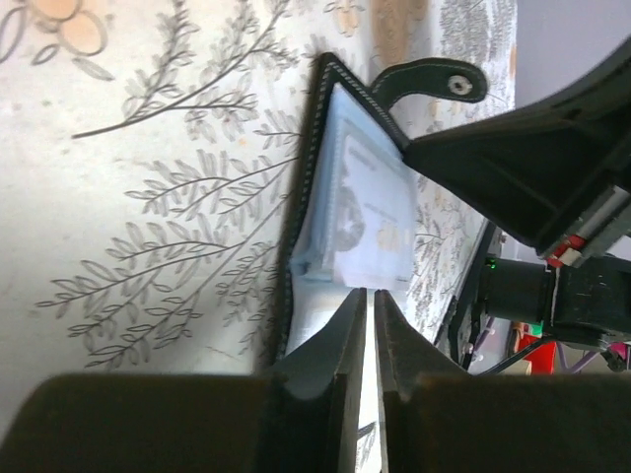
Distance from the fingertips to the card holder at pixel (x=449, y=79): 10.0 centimetres.
